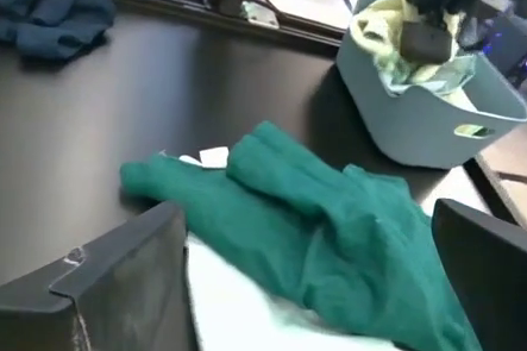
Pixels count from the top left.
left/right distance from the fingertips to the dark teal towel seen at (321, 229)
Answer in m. 0.021 m to the right
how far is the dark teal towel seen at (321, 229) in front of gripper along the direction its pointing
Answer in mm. 179 mm
